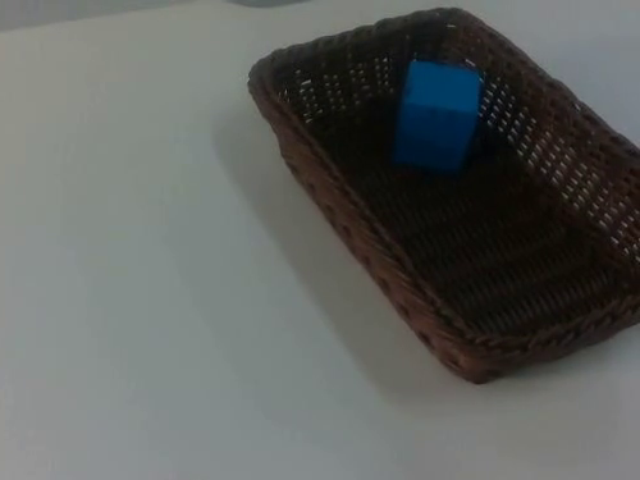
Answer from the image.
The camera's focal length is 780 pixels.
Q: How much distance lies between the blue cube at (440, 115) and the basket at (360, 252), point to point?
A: Roughly 4.2 inches.
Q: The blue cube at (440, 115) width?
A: Roughly 2.0 inches.
